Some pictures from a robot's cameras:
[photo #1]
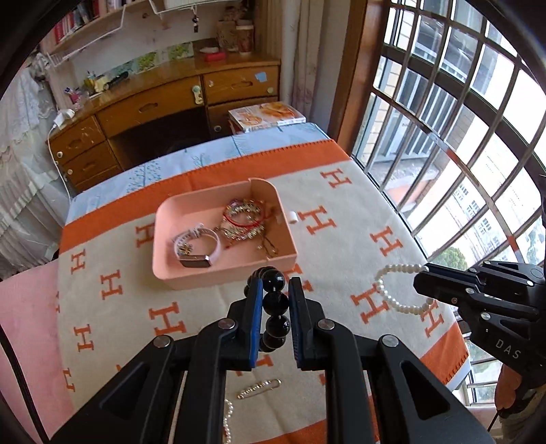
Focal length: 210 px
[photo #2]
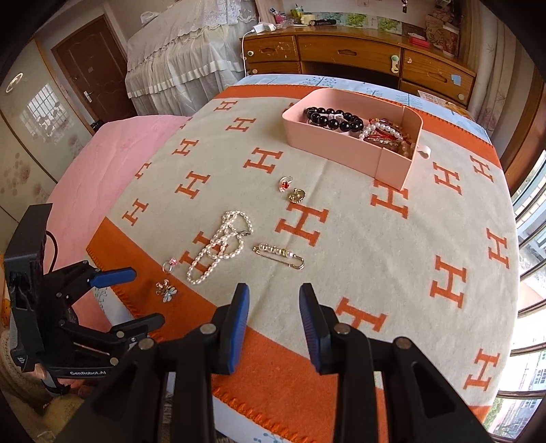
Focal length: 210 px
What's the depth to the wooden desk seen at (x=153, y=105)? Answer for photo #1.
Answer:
About 66.7 centimetres
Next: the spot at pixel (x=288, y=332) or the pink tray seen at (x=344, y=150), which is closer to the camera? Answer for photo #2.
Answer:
The spot at pixel (x=288, y=332)
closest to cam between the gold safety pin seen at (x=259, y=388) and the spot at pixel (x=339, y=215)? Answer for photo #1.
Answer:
The gold safety pin seen at (x=259, y=388)
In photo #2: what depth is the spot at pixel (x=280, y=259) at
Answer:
About 20.3 centimetres
